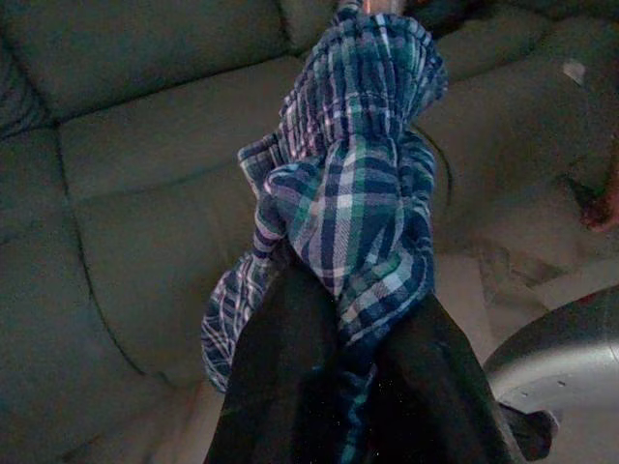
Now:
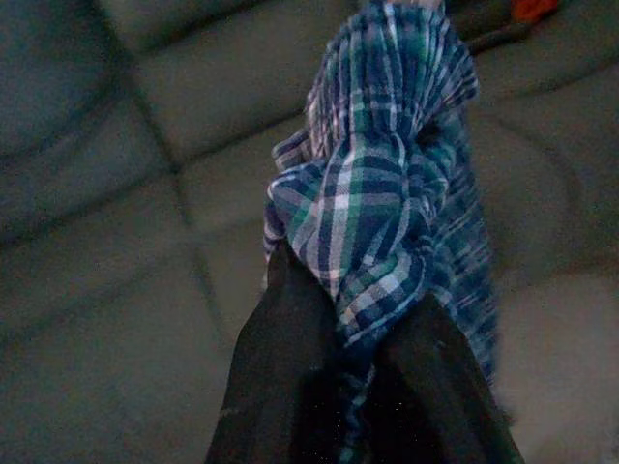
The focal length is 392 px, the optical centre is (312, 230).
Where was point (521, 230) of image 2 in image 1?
hidden
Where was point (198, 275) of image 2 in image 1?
[75, 242]
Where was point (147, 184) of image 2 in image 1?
[17, 135]
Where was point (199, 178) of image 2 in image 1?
[84, 135]
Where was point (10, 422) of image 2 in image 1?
out of view
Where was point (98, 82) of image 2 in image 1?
out of view
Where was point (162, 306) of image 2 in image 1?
[28, 276]
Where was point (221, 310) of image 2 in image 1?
[100, 282]
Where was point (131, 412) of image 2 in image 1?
out of view
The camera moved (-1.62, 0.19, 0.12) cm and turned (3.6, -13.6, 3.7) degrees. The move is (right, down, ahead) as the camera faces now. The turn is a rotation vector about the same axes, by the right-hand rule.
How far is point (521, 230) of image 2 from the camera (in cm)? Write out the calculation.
Match in image 1: hidden, so can't triangulate
Depth ~ 56.0 cm
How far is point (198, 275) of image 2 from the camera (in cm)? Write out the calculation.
Match in image 1: (75, 242)
Lens distortion: small
Corrected for the turn = (75, 242) rotated by (-3.6, 13.6, -3.7) degrees = (189, 275)
Shift in x = 189 - 198 = -9 px, too small to triangulate
Depth ~ 56.2 cm
